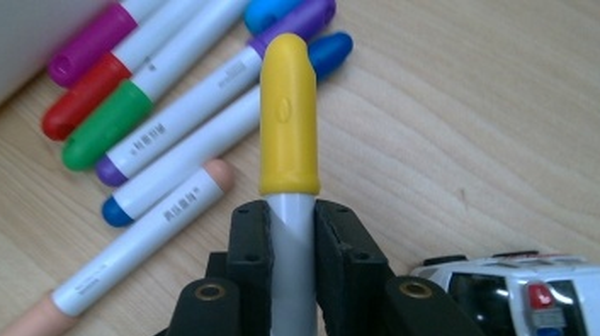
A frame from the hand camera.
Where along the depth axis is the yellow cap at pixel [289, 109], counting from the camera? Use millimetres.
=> Approximately 97 mm.
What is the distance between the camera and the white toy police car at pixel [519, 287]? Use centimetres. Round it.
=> Approximately 12 cm.
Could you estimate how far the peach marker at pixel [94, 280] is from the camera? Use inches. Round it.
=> Approximately 6 in.
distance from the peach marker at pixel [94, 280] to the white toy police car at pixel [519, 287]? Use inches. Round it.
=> Approximately 6 in.
